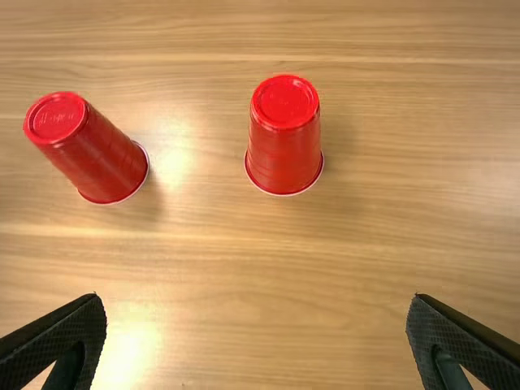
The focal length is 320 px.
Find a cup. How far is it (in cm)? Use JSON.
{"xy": [107, 166], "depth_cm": 34.2}
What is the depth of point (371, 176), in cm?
37.8
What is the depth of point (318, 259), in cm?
34.5
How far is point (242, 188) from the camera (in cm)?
38.3
